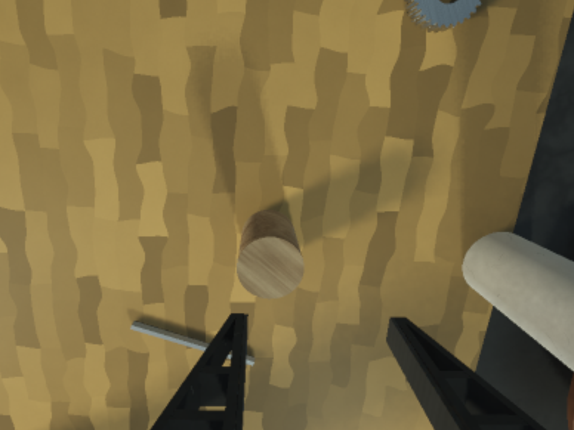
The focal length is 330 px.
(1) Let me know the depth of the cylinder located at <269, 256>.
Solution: 15.4 cm.
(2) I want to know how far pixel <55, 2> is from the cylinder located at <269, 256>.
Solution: 16.5 cm.
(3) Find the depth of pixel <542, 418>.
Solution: 25.7 cm.
